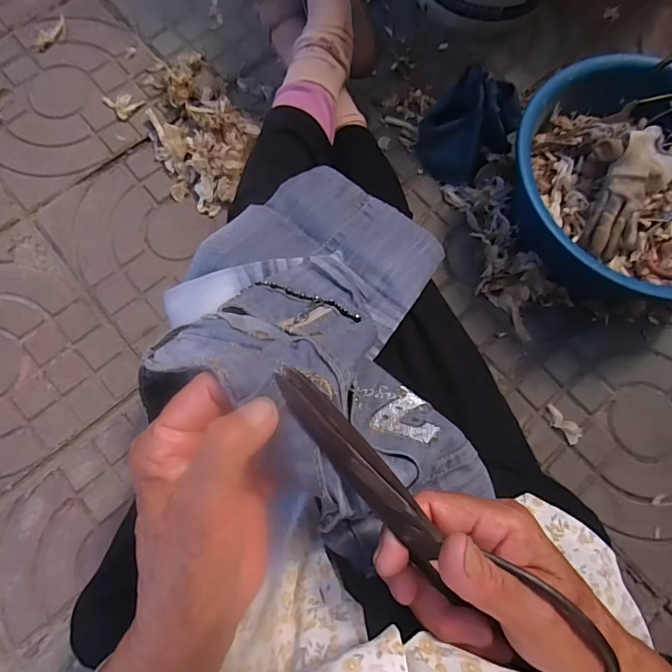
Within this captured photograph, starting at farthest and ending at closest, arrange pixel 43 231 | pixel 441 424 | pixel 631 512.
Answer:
pixel 43 231
pixel 631 512
pixel 441 424

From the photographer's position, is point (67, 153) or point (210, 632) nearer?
point (210, 632)

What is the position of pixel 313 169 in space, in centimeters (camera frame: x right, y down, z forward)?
(-2.5, -18.3, 49.3)

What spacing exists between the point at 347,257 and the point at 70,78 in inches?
23.70

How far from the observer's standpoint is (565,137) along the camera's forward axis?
1.969ft

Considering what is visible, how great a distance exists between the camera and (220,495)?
178 millimetres

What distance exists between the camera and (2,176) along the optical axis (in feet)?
2.19

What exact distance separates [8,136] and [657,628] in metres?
1.10

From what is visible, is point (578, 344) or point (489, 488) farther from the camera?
point (578, 344)

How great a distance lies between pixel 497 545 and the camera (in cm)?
20.9

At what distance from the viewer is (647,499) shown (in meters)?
0.56

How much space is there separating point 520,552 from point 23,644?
0.59 metres

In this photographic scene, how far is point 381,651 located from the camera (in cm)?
18.9

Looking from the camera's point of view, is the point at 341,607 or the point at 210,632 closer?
the point at 210,632

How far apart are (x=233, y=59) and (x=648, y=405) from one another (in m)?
0.80

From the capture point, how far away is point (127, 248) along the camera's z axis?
2.101 ft

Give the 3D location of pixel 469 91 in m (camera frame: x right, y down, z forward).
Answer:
(0.187, -0.343, 0.629)

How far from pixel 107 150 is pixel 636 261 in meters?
0.77

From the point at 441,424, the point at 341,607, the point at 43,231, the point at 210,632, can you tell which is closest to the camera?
the point at 210,632

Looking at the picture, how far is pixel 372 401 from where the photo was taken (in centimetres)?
30.2

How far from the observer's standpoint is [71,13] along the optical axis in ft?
2.42

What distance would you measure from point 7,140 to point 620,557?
1030 mm

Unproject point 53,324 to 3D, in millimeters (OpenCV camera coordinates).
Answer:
(-386, -16, 614)
